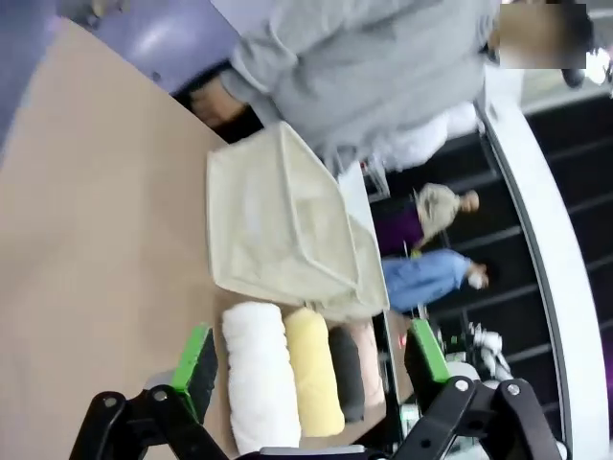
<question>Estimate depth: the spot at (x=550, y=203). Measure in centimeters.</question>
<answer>It's about 353.1cm away.</answer>
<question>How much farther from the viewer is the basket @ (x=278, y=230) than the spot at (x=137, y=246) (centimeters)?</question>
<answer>It's 8.6cm farther away.</answer>
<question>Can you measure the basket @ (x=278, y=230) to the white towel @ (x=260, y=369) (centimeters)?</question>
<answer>That's roughly 17.6cm.</answer>
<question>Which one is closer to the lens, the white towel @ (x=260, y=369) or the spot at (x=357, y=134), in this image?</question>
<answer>The white towel @ (x=260, y=369) is closer.</answer>
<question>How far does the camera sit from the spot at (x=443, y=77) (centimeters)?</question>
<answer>Looks like 69.2cm.</answer>
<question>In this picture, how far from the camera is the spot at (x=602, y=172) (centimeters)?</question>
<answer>322.2cm, roughly.</answer>
